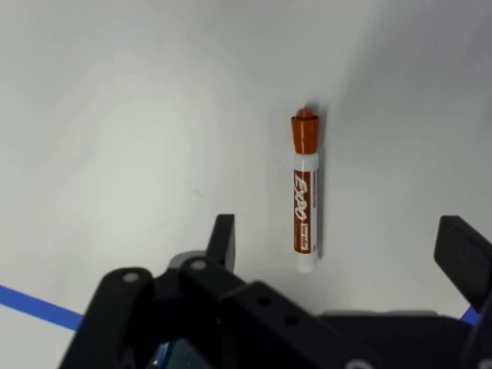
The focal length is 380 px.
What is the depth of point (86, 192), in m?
0.293
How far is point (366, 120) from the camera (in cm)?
25.1
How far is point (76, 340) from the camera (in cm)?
8.5
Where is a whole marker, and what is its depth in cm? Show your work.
Pixel: (304, 205)
Edges: (292, 189), (318, 189)
Size in the image = 318 - 292 = 26 px
True size: about 1.8 cm
Depth = focal length * true size / size in the image = 380 * 1.8 / 26 = 26.3 cm
